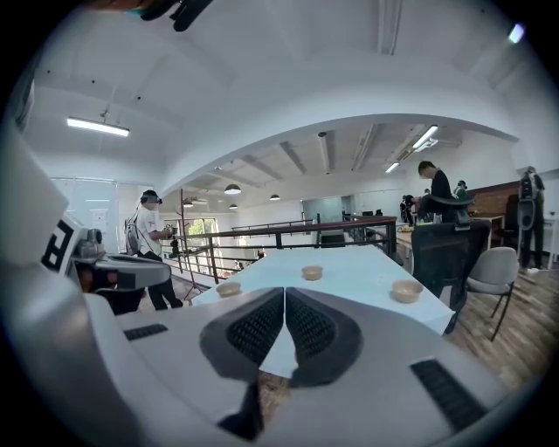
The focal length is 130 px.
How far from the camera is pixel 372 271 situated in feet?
2.020

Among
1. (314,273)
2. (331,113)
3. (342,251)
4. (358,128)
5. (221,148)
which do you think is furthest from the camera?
(358,128)

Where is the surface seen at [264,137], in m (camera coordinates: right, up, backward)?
(-0.264, 1.090, -1.520)

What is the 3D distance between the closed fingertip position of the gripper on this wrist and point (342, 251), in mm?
1132

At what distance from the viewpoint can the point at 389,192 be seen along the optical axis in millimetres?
4889

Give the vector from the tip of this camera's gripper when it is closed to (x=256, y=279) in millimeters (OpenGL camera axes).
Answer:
(-155, -279, -606)

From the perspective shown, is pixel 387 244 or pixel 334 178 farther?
pixel 334 178

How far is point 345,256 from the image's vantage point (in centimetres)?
93.9

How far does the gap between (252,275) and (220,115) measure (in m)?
2.649

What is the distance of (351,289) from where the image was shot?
1.620ft

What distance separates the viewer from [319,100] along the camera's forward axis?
4.129 feet

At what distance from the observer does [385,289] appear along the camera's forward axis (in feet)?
1.396

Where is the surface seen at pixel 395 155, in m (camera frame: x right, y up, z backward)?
(4.435, 2.661, -4.040)

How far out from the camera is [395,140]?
131.80 inches

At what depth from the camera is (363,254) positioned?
903 mm

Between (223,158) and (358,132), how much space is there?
4.118m

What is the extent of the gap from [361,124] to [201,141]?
2.632m

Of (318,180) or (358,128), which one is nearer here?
(358,128)

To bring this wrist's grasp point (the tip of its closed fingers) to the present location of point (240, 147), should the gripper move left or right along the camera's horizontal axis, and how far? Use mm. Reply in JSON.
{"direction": "left", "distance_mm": 610}

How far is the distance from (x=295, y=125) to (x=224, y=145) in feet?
3.722

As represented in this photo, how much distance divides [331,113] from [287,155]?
3.743 metres

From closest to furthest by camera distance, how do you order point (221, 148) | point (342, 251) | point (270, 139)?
point (342, 251), point (270, 139), point (221, 148)

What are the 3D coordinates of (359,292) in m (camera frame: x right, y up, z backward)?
(0.306, -0.287, -0.461)

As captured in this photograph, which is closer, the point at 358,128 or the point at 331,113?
the point at 331,113

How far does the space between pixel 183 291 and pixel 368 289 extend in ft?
9.709

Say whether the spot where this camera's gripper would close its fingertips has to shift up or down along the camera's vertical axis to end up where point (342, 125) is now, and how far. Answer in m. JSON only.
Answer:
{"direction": "up", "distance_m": 1.197}

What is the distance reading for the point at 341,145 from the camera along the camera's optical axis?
4.223 meters
